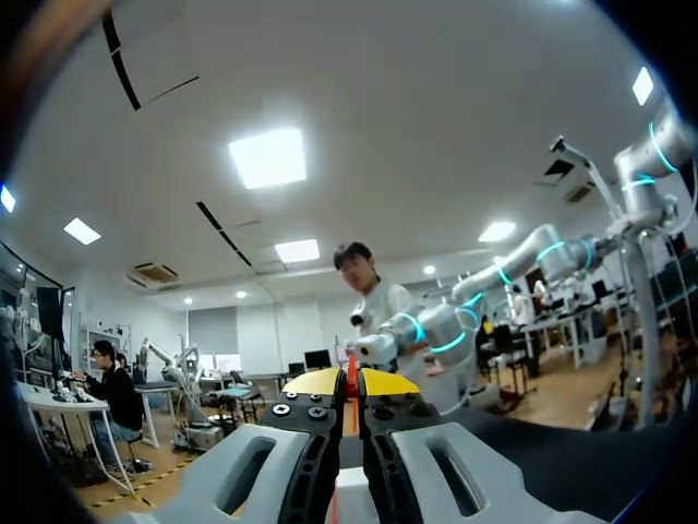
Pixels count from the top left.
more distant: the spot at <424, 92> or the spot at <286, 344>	the spot at <286, 344>
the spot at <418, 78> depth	3.9 feet
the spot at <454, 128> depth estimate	5.4 feet
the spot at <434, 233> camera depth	11.9 feet
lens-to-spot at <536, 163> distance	6.8 feet
